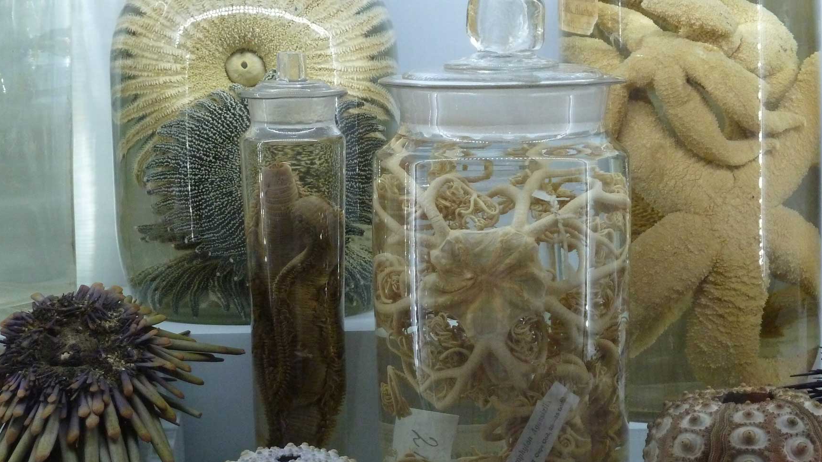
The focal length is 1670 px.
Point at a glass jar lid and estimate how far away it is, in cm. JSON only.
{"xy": [291, 82], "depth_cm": 95.6}
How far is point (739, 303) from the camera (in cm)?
102.2
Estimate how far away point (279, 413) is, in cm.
97.6
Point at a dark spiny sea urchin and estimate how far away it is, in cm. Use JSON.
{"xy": [218, 204], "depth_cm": 104.1}
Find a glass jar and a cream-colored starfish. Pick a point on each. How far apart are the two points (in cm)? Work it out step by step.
Glass jar: at (294, 255), depth ≈ 96.0 cm
Cream-colored starfish: at (491, 267), depth ≈ 88.8 cm
Difference across the image ≈ 11.0 cm
Depth difference = 96.0 - 88.8 = 7.2 cm
Straight-line distance = √(difference across the image² + depth difference²) = √(11.0² + 7.2²) = 13.1 cm
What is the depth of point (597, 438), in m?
0.922
